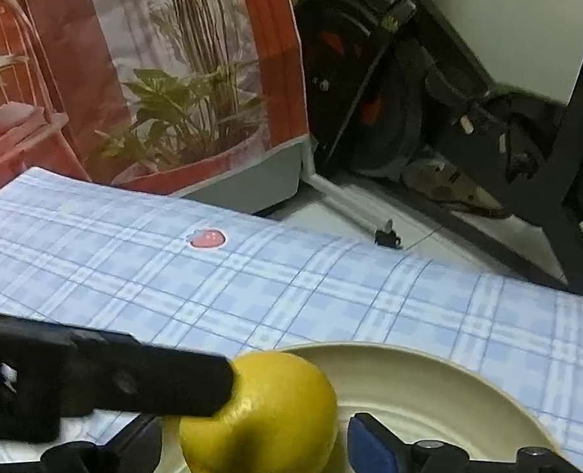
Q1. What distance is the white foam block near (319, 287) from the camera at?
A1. This photo doesn't show any white foam block.

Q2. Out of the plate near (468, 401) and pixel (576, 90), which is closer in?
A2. The plate near (468, 401)

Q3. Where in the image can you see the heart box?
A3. I can't see the heart box here.

